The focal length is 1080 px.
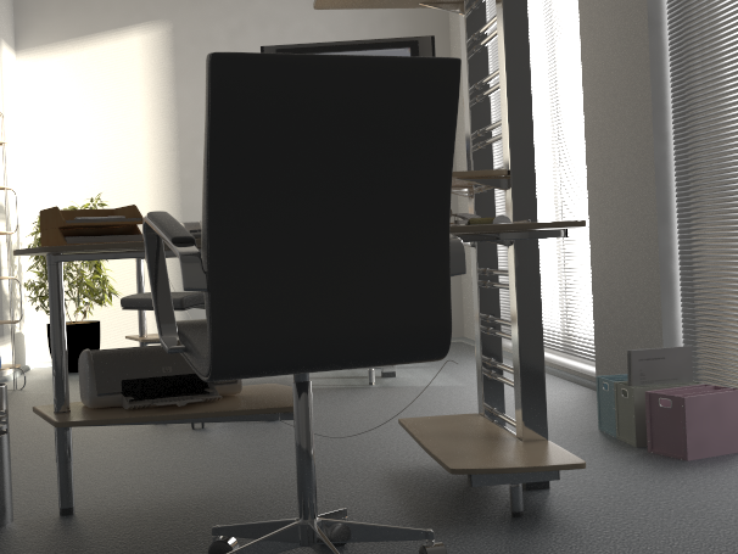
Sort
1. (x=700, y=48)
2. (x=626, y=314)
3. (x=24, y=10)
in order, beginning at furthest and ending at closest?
1. (x=24, y=10)
2. (x=626, y=314)
3. (x=700, y=48)

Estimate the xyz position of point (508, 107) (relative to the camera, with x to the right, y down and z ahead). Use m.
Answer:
(0.38, -0.47, 2.96)

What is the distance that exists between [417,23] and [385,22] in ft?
0.75

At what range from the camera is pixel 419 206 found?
2100 mm

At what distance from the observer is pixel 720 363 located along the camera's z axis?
12.6 ft

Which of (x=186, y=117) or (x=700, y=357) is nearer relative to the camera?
(x=700, y=357)

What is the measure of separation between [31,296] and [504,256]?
9.73 ft

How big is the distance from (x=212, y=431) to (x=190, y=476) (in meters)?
0.86

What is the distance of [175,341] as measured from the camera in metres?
2.23

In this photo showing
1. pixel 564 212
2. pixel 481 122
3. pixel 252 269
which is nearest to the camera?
pixel 252 269

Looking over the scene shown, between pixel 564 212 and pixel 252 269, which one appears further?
pixel 564 212

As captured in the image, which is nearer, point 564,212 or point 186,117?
point 564,212

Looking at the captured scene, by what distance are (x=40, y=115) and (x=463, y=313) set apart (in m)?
3.23

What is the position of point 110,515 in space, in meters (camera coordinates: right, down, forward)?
(-0.70, 0.64, 2.95)

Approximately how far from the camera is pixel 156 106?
7419mm

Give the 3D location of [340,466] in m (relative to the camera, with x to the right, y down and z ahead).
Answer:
(-0.09, 0.60, 3.45)

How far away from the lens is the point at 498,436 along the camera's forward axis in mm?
3076

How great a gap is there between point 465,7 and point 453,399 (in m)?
1.98

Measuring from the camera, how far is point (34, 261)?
24.1ft

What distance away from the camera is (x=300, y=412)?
227cm

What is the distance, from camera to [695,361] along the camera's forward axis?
4.02 meters

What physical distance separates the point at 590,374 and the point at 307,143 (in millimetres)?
3363

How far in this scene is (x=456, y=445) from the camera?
117 inches
